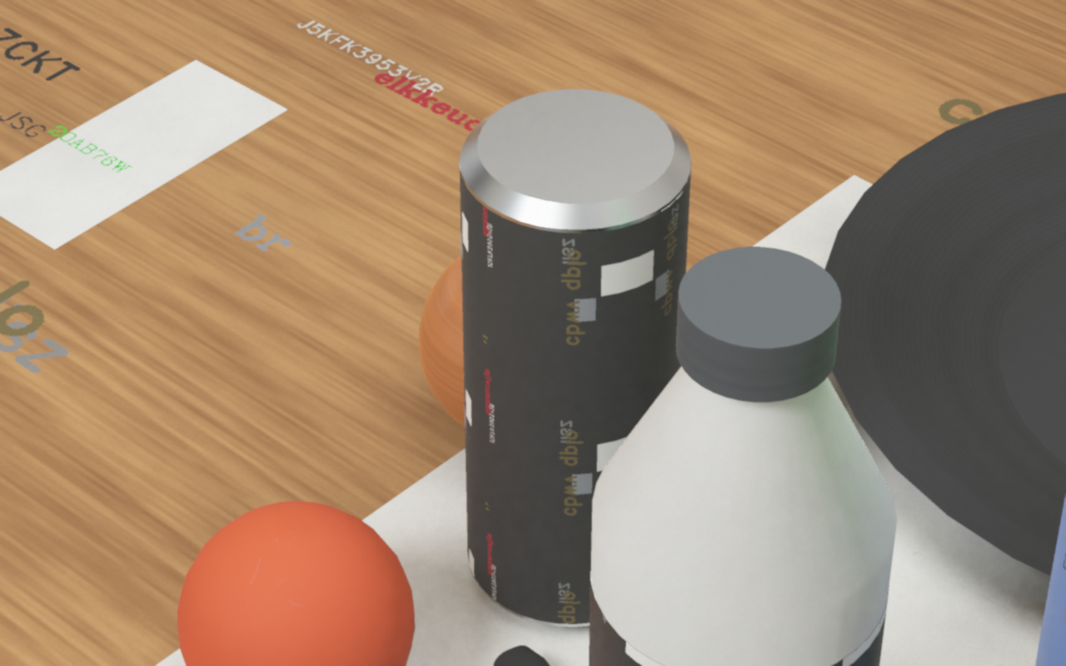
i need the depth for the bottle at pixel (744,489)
Estimated at 48.9 cm.
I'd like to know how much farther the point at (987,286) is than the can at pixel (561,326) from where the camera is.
Just about 16.4 cm.
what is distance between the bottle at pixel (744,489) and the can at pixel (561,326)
It's about 11.7 cm.
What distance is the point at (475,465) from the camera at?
Somewhere near 64.4 cm.
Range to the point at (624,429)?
That's 62.1 cm.
